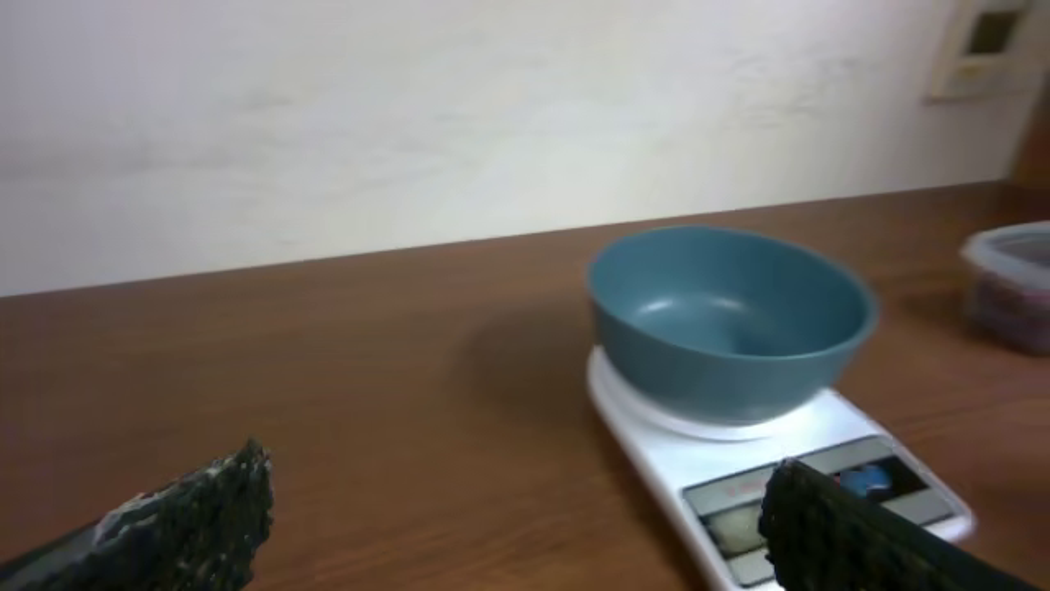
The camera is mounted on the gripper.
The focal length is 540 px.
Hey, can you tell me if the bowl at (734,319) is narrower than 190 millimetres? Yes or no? yes
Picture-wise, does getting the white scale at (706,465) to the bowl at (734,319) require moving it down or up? up
